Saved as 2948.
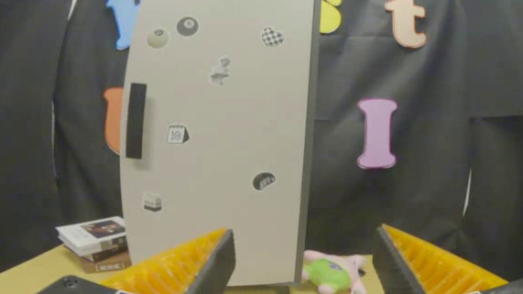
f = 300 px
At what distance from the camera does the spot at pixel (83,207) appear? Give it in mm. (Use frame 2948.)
1125mm
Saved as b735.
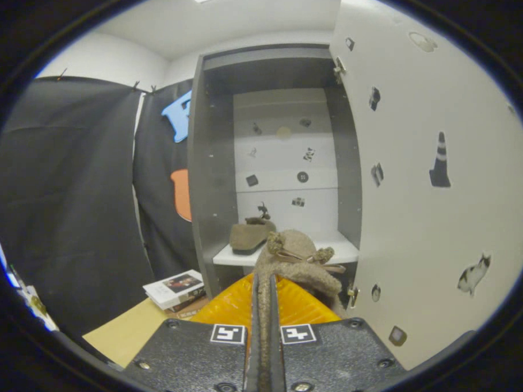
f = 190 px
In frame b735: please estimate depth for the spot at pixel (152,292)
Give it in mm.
510mm
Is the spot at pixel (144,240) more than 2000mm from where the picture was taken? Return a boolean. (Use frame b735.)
false
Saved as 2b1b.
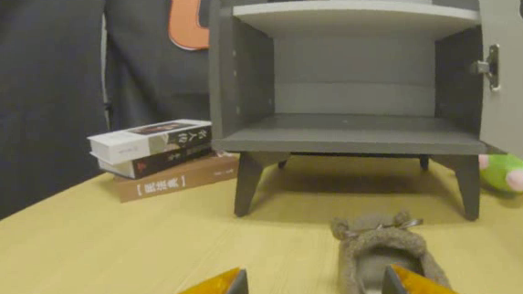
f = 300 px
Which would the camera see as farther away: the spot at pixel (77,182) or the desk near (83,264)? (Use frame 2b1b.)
the spot at pixel (77,182)
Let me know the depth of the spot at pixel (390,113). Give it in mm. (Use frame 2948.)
1100mm
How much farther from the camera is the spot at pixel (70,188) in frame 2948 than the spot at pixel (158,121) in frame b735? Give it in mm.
162mm
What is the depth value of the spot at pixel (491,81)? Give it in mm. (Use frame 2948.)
930mm
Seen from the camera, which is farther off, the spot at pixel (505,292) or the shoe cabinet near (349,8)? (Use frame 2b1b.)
the shoe cabinet near (349,8)
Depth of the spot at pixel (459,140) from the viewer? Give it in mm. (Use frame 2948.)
1090mm
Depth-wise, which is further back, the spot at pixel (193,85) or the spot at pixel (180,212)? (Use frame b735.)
the spot at pixel (180,212)
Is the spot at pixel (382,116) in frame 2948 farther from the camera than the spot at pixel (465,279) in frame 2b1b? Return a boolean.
true
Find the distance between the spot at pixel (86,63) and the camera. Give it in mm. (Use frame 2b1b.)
884mm
